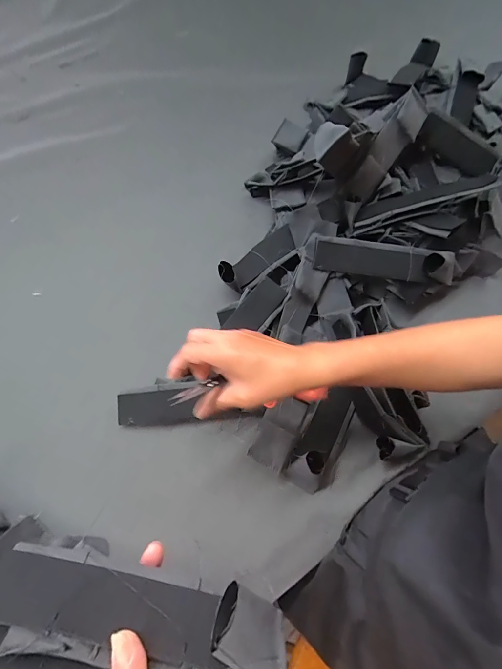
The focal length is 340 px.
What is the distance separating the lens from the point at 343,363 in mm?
293

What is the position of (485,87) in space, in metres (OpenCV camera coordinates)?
(0.403, -0.425, 0.589)

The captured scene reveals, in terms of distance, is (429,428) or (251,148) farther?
(251,148)

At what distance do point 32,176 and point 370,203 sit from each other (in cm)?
55.0

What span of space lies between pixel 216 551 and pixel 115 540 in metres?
0.109

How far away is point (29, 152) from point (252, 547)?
699mm

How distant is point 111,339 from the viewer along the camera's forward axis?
505 mm

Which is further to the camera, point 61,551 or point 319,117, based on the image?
point 319,117

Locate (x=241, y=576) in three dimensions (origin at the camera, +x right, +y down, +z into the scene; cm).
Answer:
(-1.0, 26.0, 36.7)

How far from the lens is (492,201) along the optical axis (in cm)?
49.2

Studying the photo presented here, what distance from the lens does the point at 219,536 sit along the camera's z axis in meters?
0.384

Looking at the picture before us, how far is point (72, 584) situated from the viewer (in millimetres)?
220

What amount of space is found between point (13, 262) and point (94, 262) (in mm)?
125

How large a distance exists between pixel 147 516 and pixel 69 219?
0.456 metres

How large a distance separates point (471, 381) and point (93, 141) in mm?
656

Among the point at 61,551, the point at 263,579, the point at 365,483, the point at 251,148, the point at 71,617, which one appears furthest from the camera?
the point at 251,148

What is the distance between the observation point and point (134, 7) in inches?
40.12

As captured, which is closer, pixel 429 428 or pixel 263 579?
pixel 263 579

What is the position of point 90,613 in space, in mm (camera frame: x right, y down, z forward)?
(-98, 170, 209)

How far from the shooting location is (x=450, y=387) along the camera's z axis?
302mm

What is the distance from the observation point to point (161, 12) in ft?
3.467

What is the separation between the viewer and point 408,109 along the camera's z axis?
465 mm

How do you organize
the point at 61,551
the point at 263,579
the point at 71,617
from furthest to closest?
the point at 263,579 > the point at 61,551 > the point at 71,617
